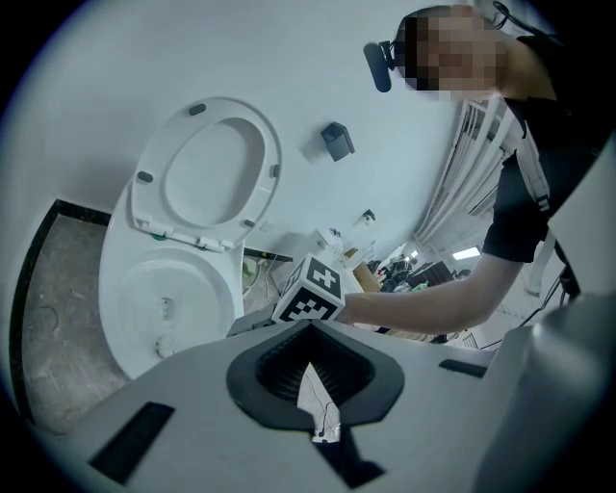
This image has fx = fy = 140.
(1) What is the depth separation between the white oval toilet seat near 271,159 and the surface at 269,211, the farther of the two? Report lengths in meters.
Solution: Along the viewing axis, the surface at 269,211 lies beyond the white oval toilet seat near 271,159 by 0.58 m.
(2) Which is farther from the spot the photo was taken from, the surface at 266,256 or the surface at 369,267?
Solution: Looking at the surface at 266,256 and the surface at 369,267, the one further back is the surface at 369,267.
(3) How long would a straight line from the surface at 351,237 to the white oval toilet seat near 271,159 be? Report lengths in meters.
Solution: The direct distance between the surface at 351,237 and the white oval toilet seat near 271,159 works out to 1.81 m.
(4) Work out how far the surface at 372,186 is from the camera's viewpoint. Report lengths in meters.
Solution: The range from the camera to the surface at 372,186 is 1.28 m.
